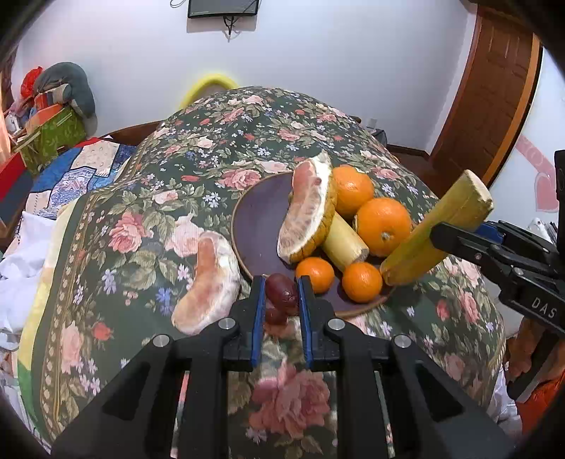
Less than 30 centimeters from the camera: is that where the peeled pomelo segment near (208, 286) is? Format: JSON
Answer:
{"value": true}
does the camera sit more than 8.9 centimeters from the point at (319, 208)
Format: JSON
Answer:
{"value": true}
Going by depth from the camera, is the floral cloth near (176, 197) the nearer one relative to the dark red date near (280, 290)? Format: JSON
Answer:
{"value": false}
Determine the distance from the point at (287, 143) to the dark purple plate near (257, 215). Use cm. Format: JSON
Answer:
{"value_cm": 24.5}
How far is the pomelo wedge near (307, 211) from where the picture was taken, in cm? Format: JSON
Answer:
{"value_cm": 19.6}
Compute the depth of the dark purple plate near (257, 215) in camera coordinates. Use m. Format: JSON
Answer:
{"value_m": 0.239}
